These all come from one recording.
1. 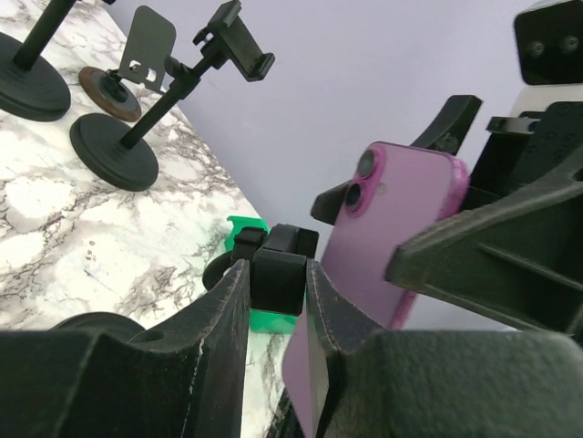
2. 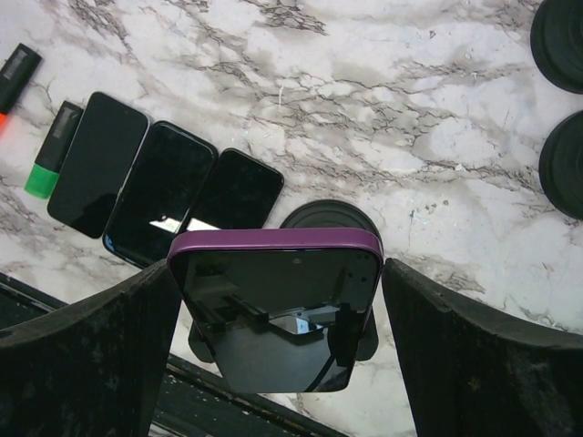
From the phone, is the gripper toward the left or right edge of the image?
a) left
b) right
b) right

